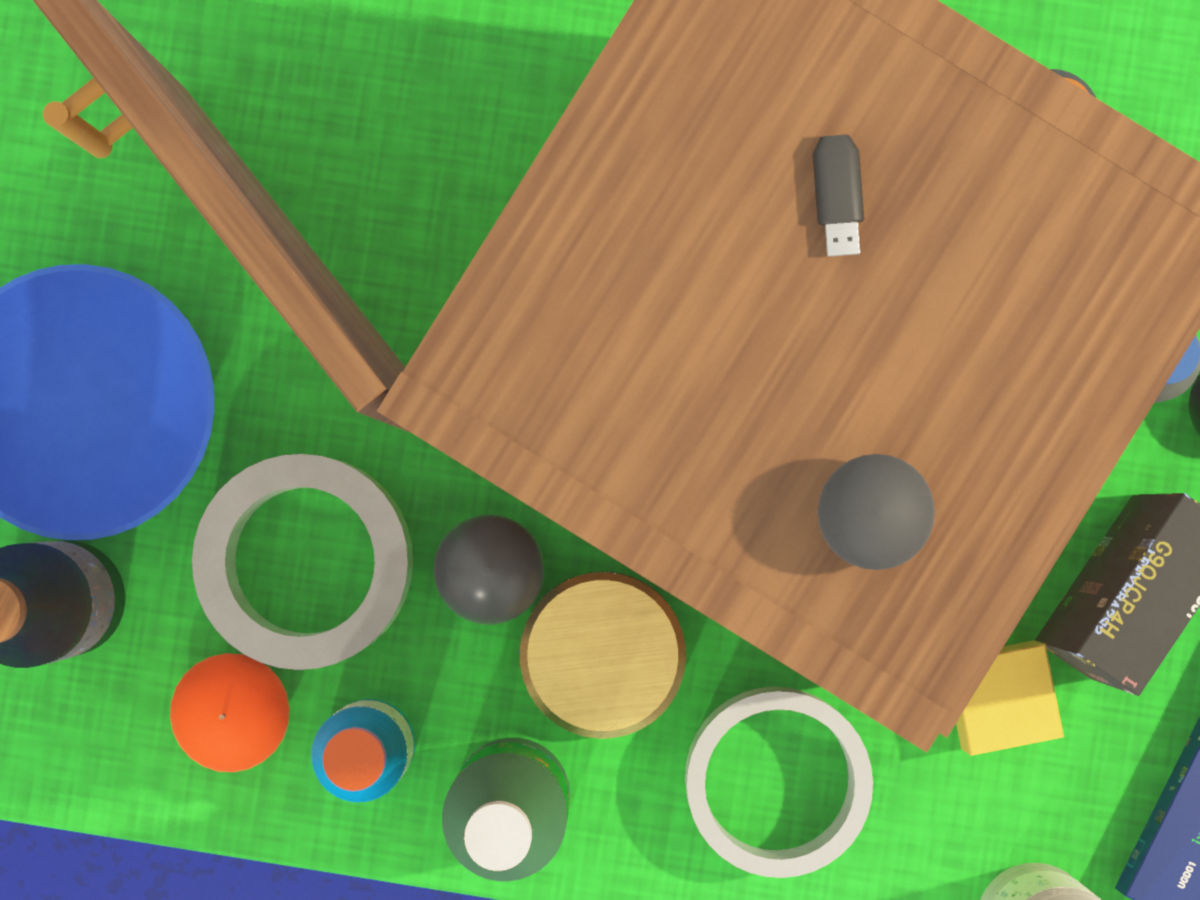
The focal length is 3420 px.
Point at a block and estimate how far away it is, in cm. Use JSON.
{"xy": [1012, 703], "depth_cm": 172.9}
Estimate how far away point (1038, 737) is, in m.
1.729
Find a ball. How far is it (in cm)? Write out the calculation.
Location: (876, 511)
Edge pixels: (835, 471), (917, 552)
Apparent size = √((917 − 835)² + (552 − 471)²) = 115 px
Real size ≈ 4.2 cm
Depth = focal length × real size ÷ apparent size = 3420 × 4.2 ÷ 115 = 124.9 cm
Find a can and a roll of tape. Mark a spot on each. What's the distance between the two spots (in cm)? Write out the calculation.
Can: pixel (602, 655), depth ≈ 174.3 cm
Roll of tape: pixel (227, 589), depth ≈ 173.2 cm
Difference across the image ≈ 19.3 cm
Depth difference = 174.3 − 173.2 = 1.1 cm
Straight-line distance = √(difference across the image² + depth difference²) = √(19.3² + 1.1²) = 19.3 cm
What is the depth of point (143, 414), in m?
1.777
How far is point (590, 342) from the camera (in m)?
1.280
